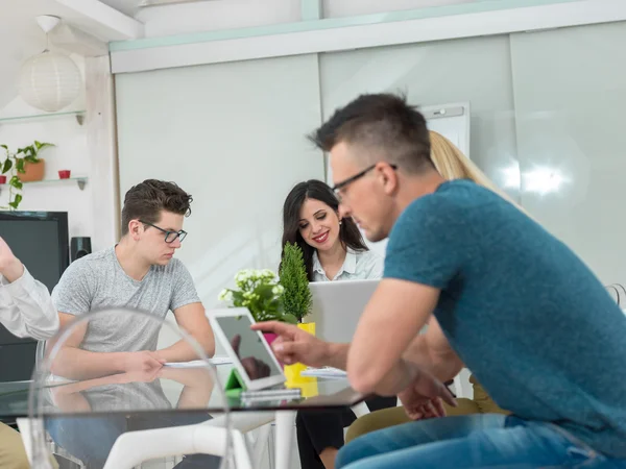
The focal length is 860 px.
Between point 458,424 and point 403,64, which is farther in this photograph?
point 403,64

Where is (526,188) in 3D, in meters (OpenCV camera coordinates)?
(1.24, -0.27, 5.02)

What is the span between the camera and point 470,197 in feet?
4.83

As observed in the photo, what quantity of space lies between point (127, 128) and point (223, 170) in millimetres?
707

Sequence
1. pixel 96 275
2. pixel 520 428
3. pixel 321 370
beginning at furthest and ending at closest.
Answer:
pixel 96 275 → pixel 321 370 → pixel 520 428

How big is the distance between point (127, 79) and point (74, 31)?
1.75 ft

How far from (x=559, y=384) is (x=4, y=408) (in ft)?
3.67

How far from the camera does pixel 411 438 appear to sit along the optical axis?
1695mm

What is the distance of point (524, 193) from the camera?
5.02 metres

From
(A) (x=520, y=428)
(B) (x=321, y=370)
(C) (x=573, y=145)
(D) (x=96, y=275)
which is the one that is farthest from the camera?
(C) (x=573, y=145)

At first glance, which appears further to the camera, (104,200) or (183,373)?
(104,200)

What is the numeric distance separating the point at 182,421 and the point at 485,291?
3.49ft

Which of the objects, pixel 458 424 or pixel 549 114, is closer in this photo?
pixel 458 424

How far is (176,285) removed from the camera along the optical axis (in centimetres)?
322

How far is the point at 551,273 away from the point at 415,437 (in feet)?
1.50

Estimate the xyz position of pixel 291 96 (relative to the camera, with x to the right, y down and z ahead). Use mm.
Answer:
(-133, -857, 5355)

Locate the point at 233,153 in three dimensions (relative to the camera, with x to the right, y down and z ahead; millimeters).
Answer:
(-502, -509, 5438)

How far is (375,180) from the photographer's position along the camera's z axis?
1661 millimetres

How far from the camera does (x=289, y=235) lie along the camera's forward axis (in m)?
3.71

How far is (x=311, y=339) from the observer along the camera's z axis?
181 centimetres

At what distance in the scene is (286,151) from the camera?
5.35m

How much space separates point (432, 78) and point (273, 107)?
0.99m

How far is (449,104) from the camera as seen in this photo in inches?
197
